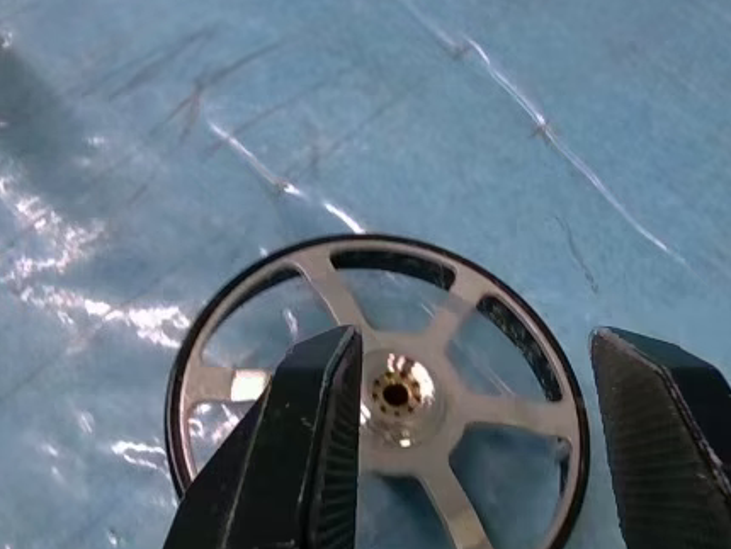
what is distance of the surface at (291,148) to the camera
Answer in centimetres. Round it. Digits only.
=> 19
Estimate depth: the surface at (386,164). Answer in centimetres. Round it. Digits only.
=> 19
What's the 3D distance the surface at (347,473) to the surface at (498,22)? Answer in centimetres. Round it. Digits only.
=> 17
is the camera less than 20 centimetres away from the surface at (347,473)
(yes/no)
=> yes
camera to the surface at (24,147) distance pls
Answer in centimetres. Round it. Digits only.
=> 19
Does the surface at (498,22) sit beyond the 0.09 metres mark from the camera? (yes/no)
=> yes
